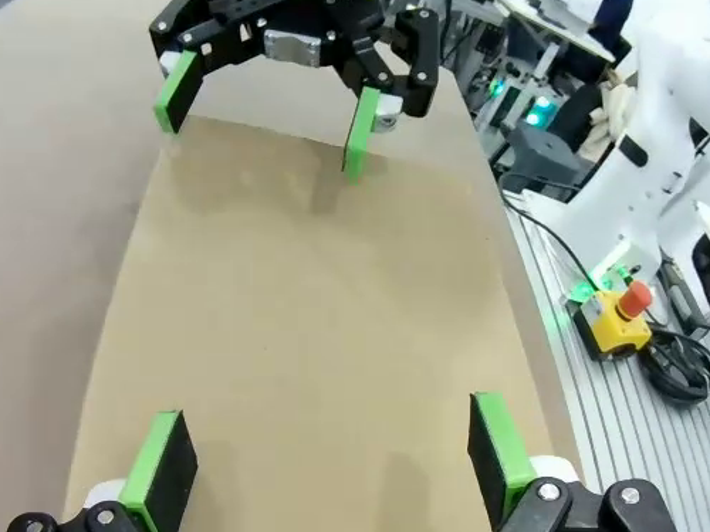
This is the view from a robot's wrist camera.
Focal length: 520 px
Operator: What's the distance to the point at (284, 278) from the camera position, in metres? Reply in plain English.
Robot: Along the camera's viewing axis, the point at (284, 278) is 0.219 metres out.
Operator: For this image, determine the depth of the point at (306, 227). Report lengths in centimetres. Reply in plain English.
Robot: From where the picture was taken, the point at (306, 227) is about 24.5 centimetres away.
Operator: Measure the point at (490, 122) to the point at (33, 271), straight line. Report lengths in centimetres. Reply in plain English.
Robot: The straight-line distance between the point at (490, 122) and the point at (33, 271) is 237.8 centimetres.
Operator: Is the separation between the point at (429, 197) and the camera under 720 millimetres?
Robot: yes
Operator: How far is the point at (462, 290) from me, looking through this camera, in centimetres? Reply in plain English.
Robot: In this image, the depth of the point at (462, 290) is roughly 25.6 centimetres.
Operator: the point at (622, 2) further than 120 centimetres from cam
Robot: yes
